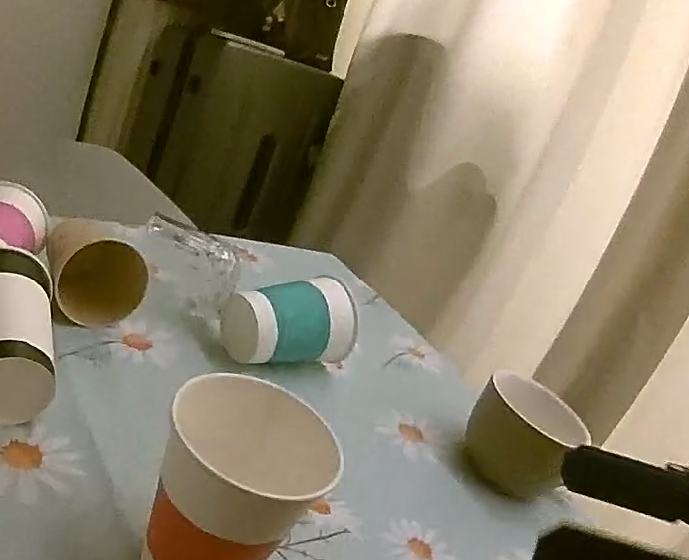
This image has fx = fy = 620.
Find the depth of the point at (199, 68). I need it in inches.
I'd say 48.1 in.

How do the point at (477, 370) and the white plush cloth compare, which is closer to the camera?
This photo doesn't show any white plush cloth.

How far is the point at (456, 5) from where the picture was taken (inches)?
Somewhere near 46.3 in.

